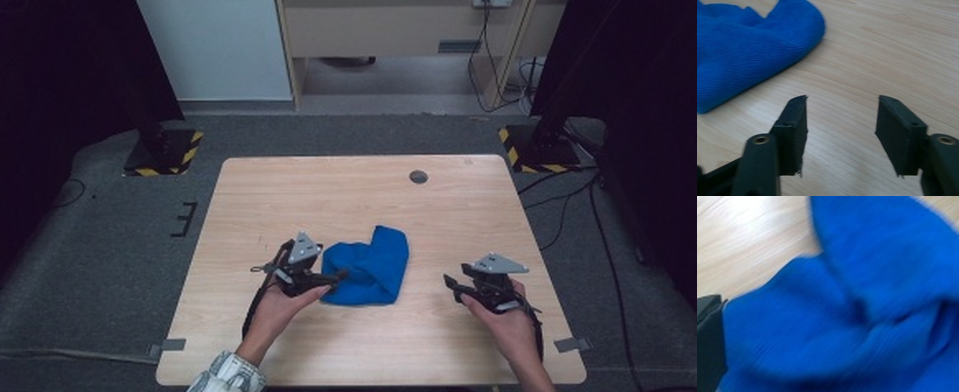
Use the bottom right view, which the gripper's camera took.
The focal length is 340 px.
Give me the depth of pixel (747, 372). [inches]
6.7 in
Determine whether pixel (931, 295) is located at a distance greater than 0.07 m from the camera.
yes
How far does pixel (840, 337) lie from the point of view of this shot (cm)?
17.7 cm
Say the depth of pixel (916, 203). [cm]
25.1 cm
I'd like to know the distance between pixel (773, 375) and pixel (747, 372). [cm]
1.6 cm
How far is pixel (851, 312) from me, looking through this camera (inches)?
7.7 in
